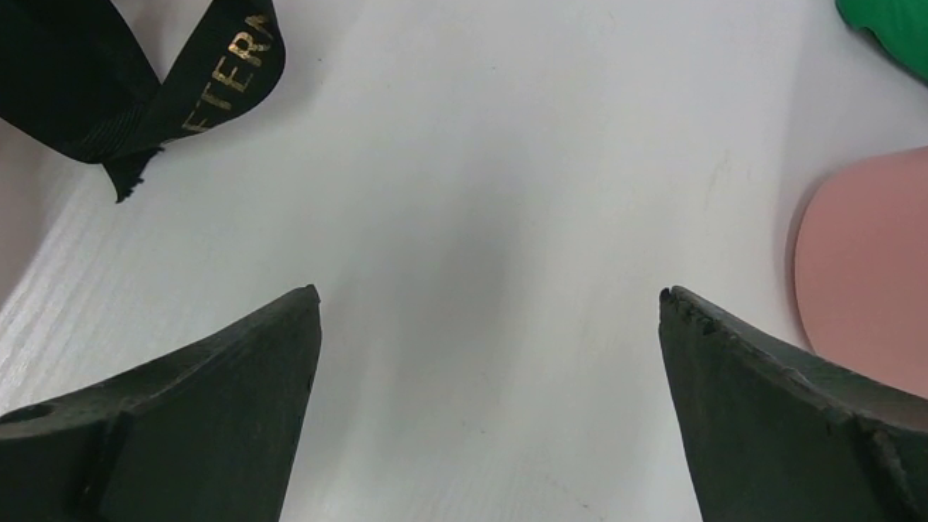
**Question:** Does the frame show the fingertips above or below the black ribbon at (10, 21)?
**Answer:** The fingertips appear below the black ribbon at (10, 21) in the frame.

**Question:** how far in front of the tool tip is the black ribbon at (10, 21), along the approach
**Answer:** Still 5.9 cm.

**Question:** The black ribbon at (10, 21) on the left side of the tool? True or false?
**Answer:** True.

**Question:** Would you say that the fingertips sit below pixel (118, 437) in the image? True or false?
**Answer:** False.

